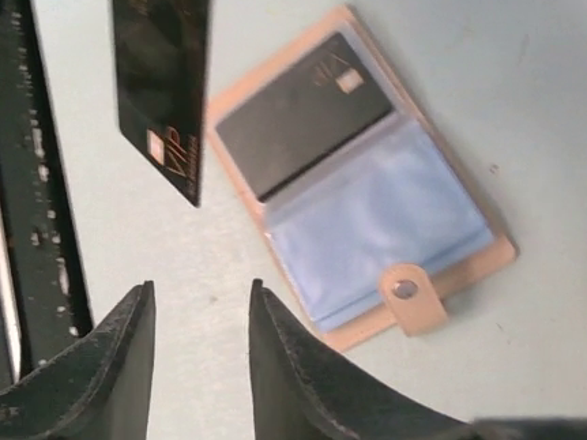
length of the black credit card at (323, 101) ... 8.5 cm
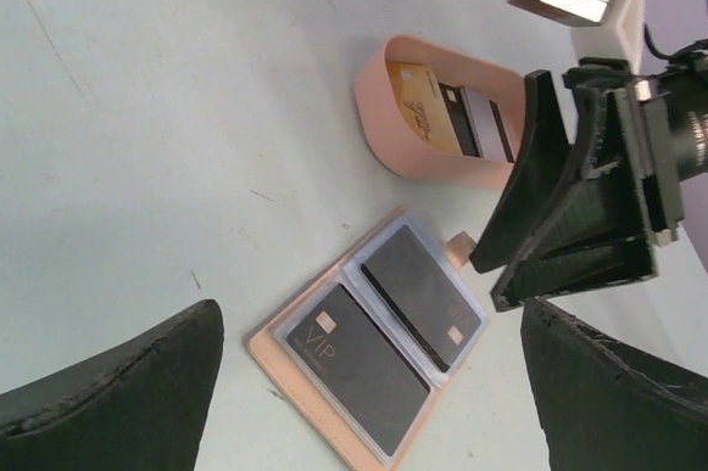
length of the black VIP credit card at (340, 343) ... 8.5 cm
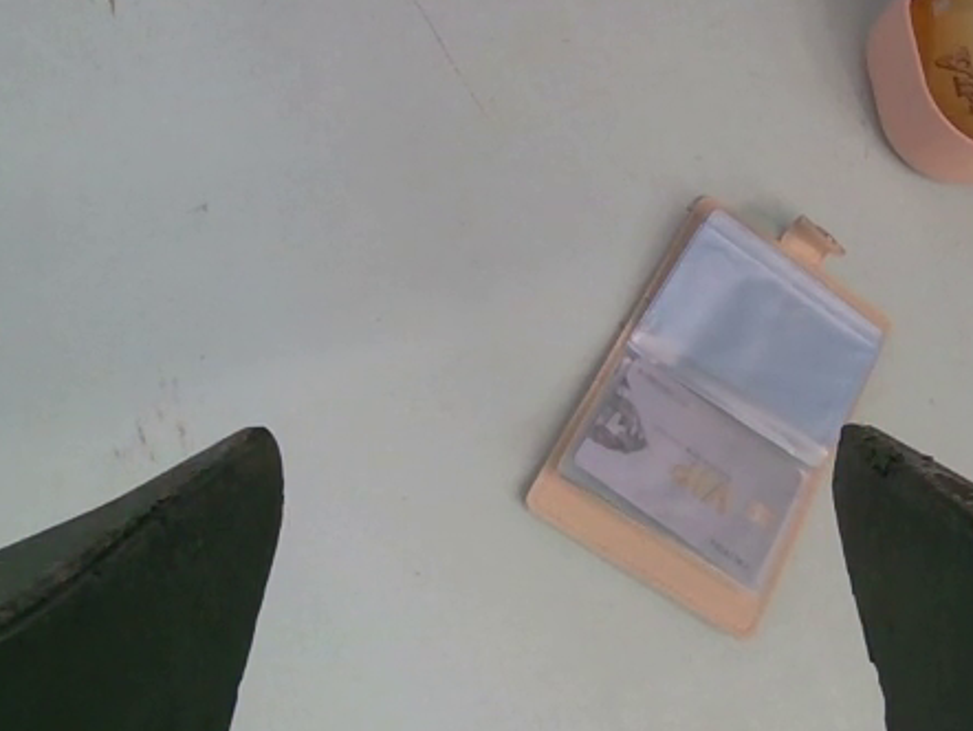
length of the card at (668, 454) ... 8.9 cm
